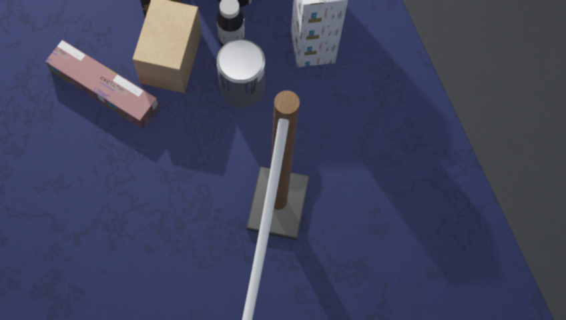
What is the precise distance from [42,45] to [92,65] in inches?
4.58

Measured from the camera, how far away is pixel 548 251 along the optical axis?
2.270 metres

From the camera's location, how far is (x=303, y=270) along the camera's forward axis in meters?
1.288

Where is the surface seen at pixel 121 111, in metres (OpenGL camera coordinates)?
(-0.260, 0.078, -1.335)

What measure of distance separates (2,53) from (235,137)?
41.7 cm

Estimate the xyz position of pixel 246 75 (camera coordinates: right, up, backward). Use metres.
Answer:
(-0.055, 0.130, -1.267)

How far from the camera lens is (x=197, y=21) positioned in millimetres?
1340

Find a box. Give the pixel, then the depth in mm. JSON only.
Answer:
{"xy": [103, 84], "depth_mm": 1332}

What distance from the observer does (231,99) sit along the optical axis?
133.7 centimetres

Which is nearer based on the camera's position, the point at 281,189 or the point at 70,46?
the point at 281,189

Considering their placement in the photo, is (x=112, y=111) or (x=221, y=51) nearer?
(x=221, y=51)

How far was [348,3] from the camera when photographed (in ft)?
4.704

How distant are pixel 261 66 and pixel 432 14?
133.7cm

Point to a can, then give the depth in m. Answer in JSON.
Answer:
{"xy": [241, 73], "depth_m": 1.268}

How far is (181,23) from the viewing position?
4.291 ft

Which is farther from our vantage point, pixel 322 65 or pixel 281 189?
pixel 322 65

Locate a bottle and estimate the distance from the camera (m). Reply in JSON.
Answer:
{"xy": [229, 22], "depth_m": 1.314}

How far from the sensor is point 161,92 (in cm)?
137.3

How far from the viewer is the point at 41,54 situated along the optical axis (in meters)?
1.388

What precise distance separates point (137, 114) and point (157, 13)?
16.2 cm
